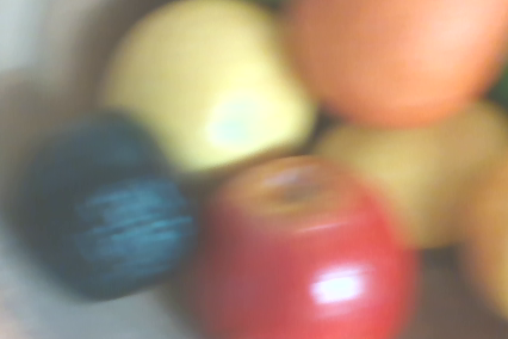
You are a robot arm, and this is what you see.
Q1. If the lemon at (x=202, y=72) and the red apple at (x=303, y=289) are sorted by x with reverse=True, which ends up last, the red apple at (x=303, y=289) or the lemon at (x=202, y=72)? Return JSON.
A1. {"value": "the lemon"}

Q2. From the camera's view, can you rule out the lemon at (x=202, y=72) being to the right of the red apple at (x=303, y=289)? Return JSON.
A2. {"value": "yes"}

